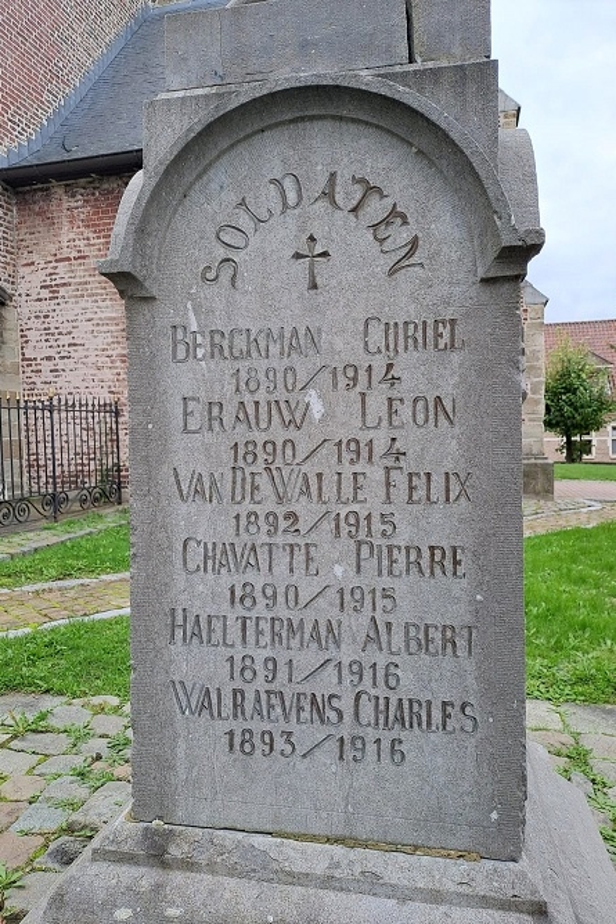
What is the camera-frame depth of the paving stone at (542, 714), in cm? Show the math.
Opposite edges: (526, 722), (562, 722)
True size across the line of sight: about 18.3 cm
Apparent size = 562 - 526 = 36 px
Focal length: about 740 px
Depth = focal length * true size / apparent size = 740 * 18.3 / 36 = 376.2 cm
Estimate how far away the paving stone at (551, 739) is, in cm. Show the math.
Opposite edges: (528, 737), (572, 744)
True size across the line of sight: about 21.1 cm
Apparent size = sqrt((572 - 528)^2 + (744 - 737)^2) = 45 px
Depth = focal length * true size / apparent size = 740 * 21.1 / 45 = 347.0 cm
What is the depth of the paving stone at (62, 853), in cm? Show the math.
Opposite edges: (36, 864), (89, 839)
True size across the line of sight: about 20.7 cm
Apparent size = sqrt((89 - 36)^2 + (864 - 839)^2) = 59 px
Depth = focal length * true size / apparent size = 740 * 20.7 / 59 = 259.6 cm
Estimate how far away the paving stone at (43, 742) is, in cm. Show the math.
Opposite edges: (9, 744), (69, 744)
True size across the line of sight: about 28.7 cm
Apparent size = 69 - 9 = 60 px
Depth = focal length * true size / apparent size = 740 * 28.7 / 60 = 354.0 cm
